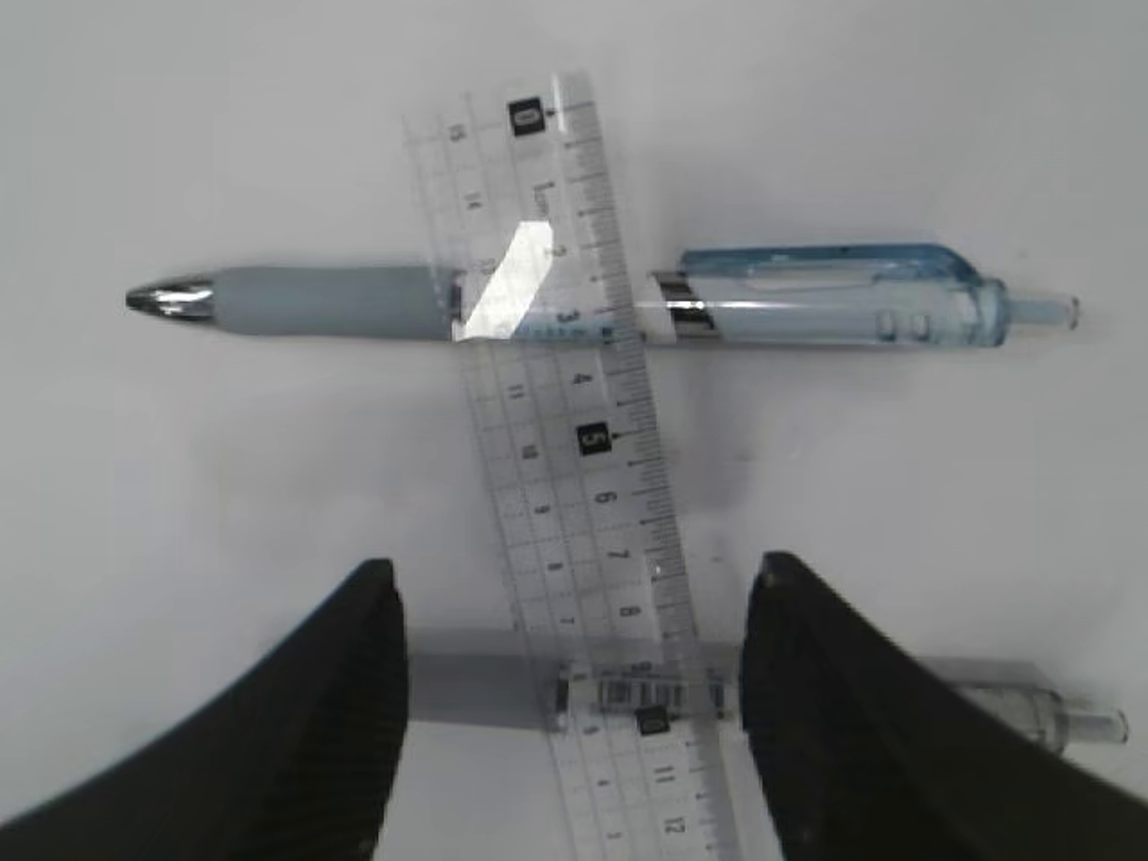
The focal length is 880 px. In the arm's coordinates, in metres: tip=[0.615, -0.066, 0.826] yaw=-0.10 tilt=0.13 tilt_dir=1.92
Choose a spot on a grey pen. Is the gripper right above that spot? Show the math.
Grey pen: at (519, 691)
Where the gripper would land: (576, 495)
Error right in the image: about -0.010 m
Error up in the image: about -0.034 m
Image right, in the arm's axes = (cos(yaw), sin(yaw)) = (cos(-0.10), sin(-0.10)) = (0.995, -0.100)
Image up, in the arm's axes = (-sin(yaw), cos(yaw)) = (0.100, 0.995)
Move = error right * image right + error up * image up = -0.010 * (0.995, -0.100) + (-0.034) * (0.100, 0.995) = (-0.013, -0.033) m
New position = tip + move = (0.615, -0.066) + (-0.013, -0.033) = (0.602, -0.099) m
Length of the move = sqrt((-0.013)^2 + (-0.033)^2) = 0.035 m
Lined up (within 0.02 m)? 0.035 >= 0.02, so no
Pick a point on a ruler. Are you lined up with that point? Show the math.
Ruler: at (583, 465)
Where the gripper would land: (576, 495)
Error right in the image: about 0.000 m
Error up in the image: about 0.005 m
Image right, in the arm's axes = (cos(yaw), sin(yaw)) = (cos(-0.10), sin(-0.10)) = (0.995, -0.100)
Image up, in the arm's axes = (-sin(yaw), cos(yaw)) = (0.100, 0.995)
Move = error right * image right + error up * image up = 0.000 * (0.995, -0.100) + 0.005 * (0.100, 0.995) = (0.001, 0.005) m
New position = tip + move = (0.615, -0.066) + (0.001, 0.005) = (0.616, -0.061) m
Length of the move = sqrt(0.001^2 + 0.005^2) = 0.005 m
Lined up (within 0.02 m)? 0.005 < 0.02, so yes
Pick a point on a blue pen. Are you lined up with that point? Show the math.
Blue pen: at (386, 304)
Where the gripper would land: (576, 495)
Error right in the image: about -0.030 m
Error up in the image: about 0.032 m
Image right, in the arm's axes = (cos(yaw), sin(yaw)) = (cos(-0.10), sin(-0.10)) = (0.995, -0.100)
Image up, in the arm's axes = (-sin(yaw), cos(yaw)) = (0.100, 0.995)
Move = error right * image right + error up * image up = -0.030 * (0.995, -0.100) + 0.032 * (0.100, 0.995) = (-0.027, 0.035) m
New position = tip + move = (0.615, -0.066) + (-0.027, 0.035) = (0.588, -0.031) m
Length of the move = sqrt((-0.027)^2 + 0.035^2) = 0.044 m
Lined up (within 0.02 m)? 0.044 >= 0.02, so no
